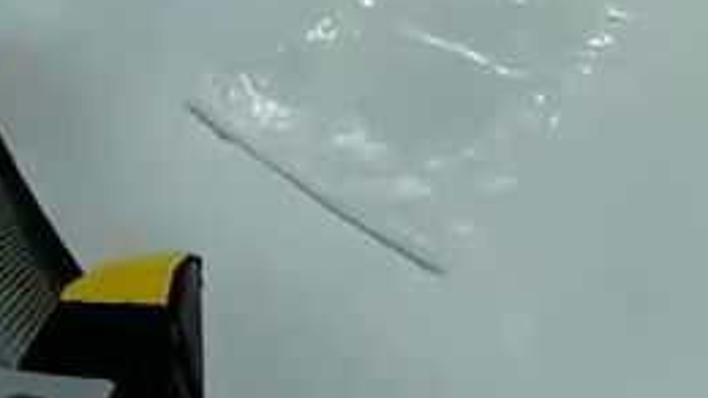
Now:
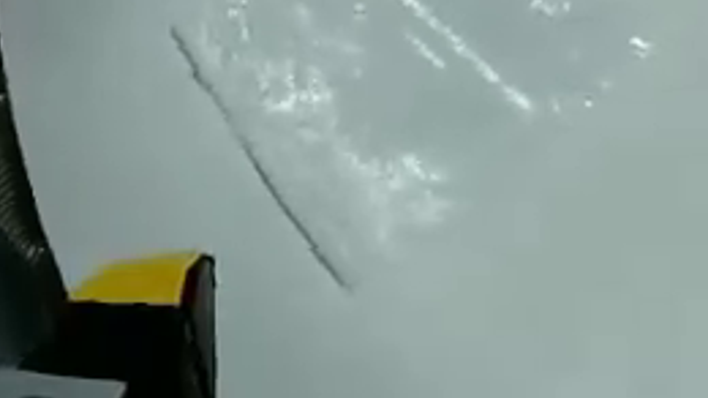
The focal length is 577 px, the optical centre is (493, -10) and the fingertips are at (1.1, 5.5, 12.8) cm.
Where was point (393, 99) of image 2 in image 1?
[411, 107]
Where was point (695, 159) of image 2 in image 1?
[701, 88]
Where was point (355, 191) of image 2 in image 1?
[409, 191]
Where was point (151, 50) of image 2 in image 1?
[170, 125]
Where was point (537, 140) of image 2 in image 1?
[555, 108]
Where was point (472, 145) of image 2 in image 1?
[499, 127]
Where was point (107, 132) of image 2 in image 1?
[150, 204]
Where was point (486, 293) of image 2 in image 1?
[566, 245]
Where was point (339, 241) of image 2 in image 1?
[412, 237]
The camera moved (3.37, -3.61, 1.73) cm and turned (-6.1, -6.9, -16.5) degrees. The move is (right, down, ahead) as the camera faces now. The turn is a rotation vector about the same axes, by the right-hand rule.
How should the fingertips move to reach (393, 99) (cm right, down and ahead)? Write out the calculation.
Same point in image 1: (411, 107)
Lens distortion: small
Corrected for the turn = (411, 107) rotated by (6.1, 6.9, 16.5) degrees = (460, 26)
Shift in y = 26 − 99 = -73 px
Pixels from centre = 26 − (-10) = 36 px
Depth = (focal length × move down − pixels from centre × move ahead) ÷ shift = (577 × (-3.61) − 36 × 1.73) ÷ (-73) = (-2082.97 − 62.28) ÷ (-73) = -2145.25 ÷ (-73) = 29.4 cm
Right of the camera ≈ -5.2 cm
Down from the camera ≈ 5.7 cm
Offset = (right, down, depth) − fingertips = (-5.2, 5.7, 29.4) − (1.1, 5.5, 12.8) = (-6.3, 0.2, 16.6) cm
Would closing now pinch that exact spot? no
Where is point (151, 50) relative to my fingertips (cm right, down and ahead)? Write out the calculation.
Same point in image 1: (170, 125)
Lens distortion: large, but it has little effect on this depth
Corrected for the turn = (170, 125) rotated by (6.1, 6.9, 16.5) degrees = (244, -24)
Shift in x = 244 − 151 = 93 px
Pixels from centre = 244 − 493 = -249 px
Depth = (focal length × move right − pixels from centre × move ahead) ÷ shift = (577 × 3.37 − (-249) × 1.73) ÷ 93 = (1944.49 − (-430.77)) ÷ 93 = 2375.26 ÷ 93 = 25.5 cm
Right of the camera ≈ -17.4 cm
Down from the camera ≈ 3.1 cm
Offset = (right, down, depth) − fingertips = (-17.4, 3.1, 25.5) − (1.1, 5.5, 12.8) = (-18.5, -2.4, 12.7) cm
Would closing now pinch that exact spot? no
